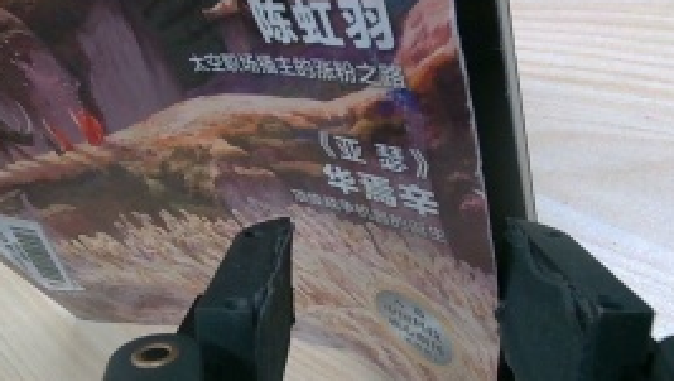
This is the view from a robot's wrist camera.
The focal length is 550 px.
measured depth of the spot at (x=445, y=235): 9 centimetres
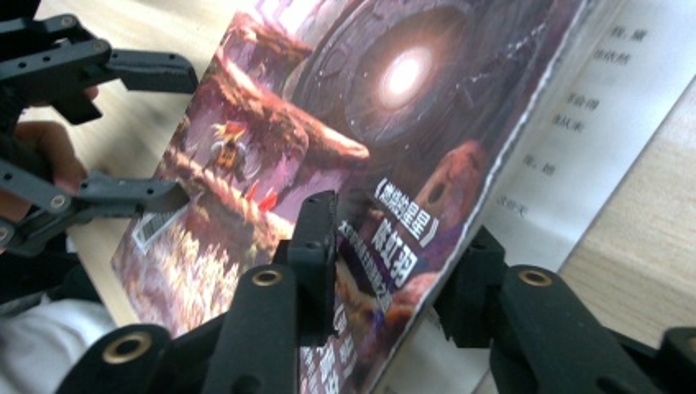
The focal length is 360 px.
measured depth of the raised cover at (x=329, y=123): 13 centimetres
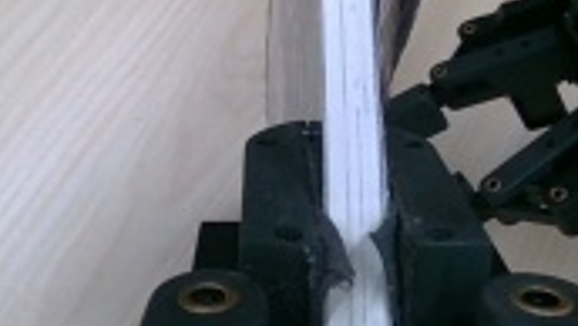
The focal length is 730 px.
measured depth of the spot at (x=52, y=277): 33 centimetres
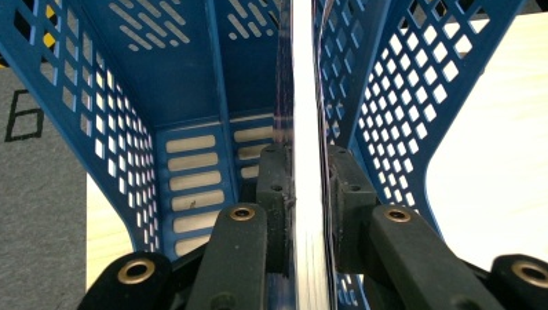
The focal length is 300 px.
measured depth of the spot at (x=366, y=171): 36 centimetres
